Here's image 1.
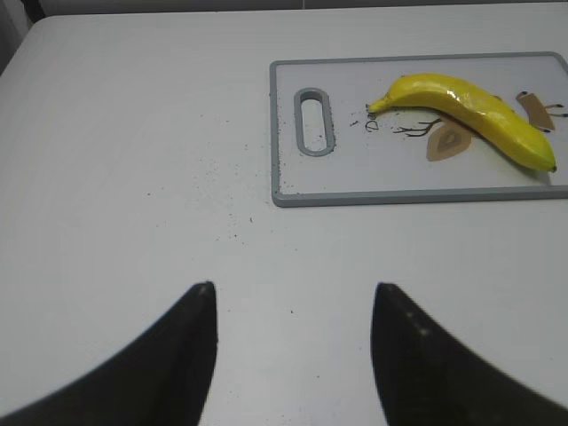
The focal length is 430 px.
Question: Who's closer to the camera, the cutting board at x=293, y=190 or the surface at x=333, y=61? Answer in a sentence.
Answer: Of the cutting board at x=293, y=190 and the surface at x=333, y=61, nearest the camera position is the cutting board at x=293, y=190.

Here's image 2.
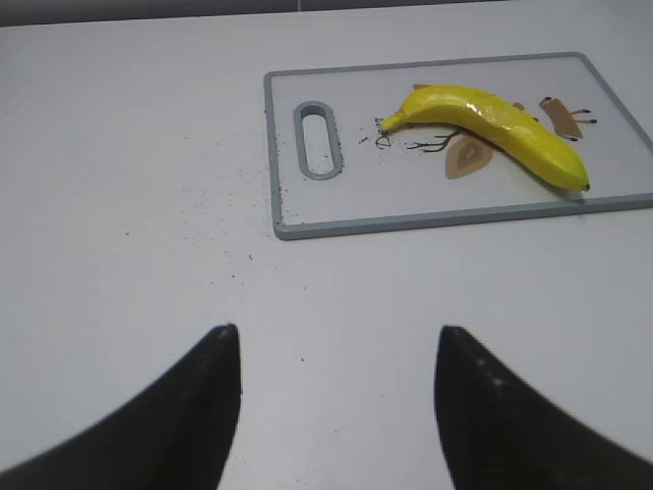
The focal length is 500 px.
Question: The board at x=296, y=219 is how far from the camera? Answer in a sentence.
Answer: From the viewpoint of this photo, the board at x=296, y=219 is 42.0 centimetres away.

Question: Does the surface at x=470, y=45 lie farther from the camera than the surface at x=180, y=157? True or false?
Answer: true

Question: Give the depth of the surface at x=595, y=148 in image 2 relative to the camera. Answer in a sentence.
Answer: The z-distance from the camera to the surface at x=595, y=148 in image 2 is 46.4 centimetres.

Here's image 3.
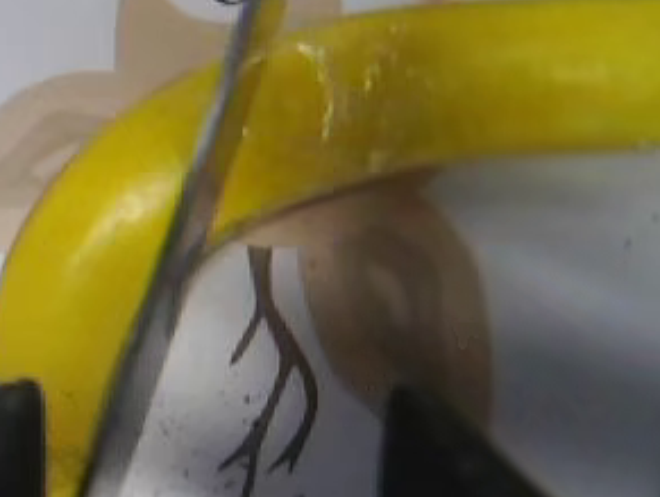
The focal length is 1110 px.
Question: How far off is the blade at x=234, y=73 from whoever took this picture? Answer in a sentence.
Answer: Along the camera's viewing axis, the blade at x=234, y=73 is 22.3 centimetres out.

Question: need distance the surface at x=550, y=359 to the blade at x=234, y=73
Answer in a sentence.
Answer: The 3D distance between the surface at x=550, y=359 and the blade at x=234, y=73 comes to 8.9 centimetres.

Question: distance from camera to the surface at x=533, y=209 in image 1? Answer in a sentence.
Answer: The photo places the surface at x=533, y=209 in image 1 at a depth of 40.0 centimetres.

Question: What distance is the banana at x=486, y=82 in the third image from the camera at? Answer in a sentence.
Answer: The depth of the banana at x=486, y=82 in the third image is 21.3 centimetres.

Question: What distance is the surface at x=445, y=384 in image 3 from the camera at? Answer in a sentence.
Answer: The estimated depth of the surface at x=445, y=384 in image 3 from the camera is 24.3 centimetres.

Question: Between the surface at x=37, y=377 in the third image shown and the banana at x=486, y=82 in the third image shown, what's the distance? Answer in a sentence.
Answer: The estimated distance from the banana at x=486, y=82 in the third image shown to the surface at x=37, y=377 in the third image shown is 10.3 centimetres.

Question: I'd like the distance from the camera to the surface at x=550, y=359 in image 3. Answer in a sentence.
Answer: The surface at x=550, y=359 in image 3 lies at roughly 24.3 centimetres from the camera.

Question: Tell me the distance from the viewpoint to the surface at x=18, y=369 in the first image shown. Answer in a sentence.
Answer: The camera is separated from the surface at x=18, y=369 in the first image shown by 33.3 centimetres.

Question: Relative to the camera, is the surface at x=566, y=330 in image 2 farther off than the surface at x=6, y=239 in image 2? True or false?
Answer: false

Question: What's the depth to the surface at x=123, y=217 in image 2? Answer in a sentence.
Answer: The surface at x=123, y=217 in image 2 lies at roughly 43.4 centimetres from the camera.

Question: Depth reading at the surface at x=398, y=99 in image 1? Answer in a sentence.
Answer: The distance between the camera and the surface at x=398, y=99 in image 1 comes out to 46.7 centimetres.

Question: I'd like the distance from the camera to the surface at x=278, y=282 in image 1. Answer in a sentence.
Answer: The surface at x=278, y=282 in image 1 lies at roughly 36.7 centimetres from the camera.

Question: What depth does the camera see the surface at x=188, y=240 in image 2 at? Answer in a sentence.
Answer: From where the picture was taken, the surface at x=188, y=240 in image 2 is about 41.7 centimetres away.

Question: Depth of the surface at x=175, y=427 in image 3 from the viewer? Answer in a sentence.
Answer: The z-distance from the camera to the surface at x=175, y=427 in image 3 is 24.3 centimetres.

